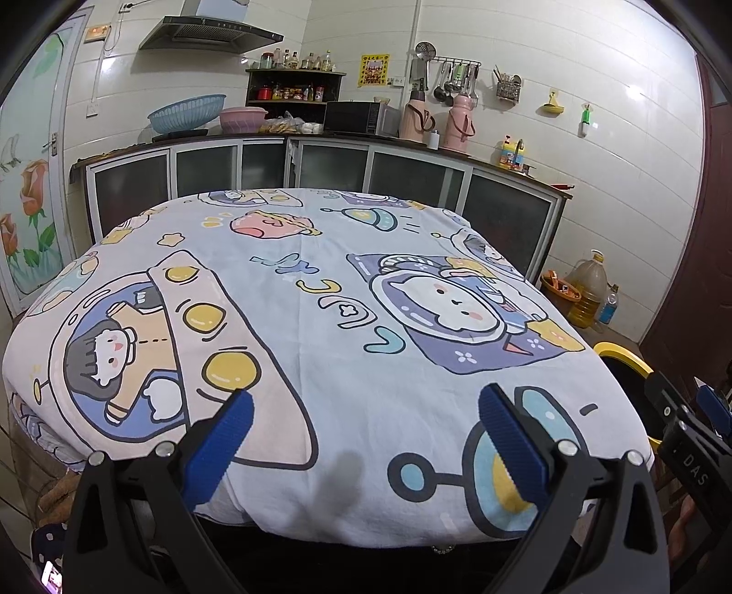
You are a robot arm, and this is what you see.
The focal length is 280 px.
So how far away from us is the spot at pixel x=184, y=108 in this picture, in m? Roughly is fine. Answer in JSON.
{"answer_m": 1.03}

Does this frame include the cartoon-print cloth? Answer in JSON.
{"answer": true}

